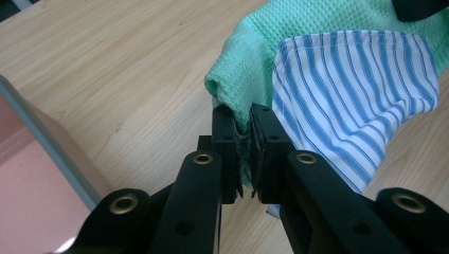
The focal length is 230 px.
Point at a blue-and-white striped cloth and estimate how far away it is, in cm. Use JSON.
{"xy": [356, 79], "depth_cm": 12.1}
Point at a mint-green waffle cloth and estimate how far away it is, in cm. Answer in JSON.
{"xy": [286, 18], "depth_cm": 11.9}
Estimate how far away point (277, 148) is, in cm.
7.8
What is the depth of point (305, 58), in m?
0.118
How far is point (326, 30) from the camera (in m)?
0.117
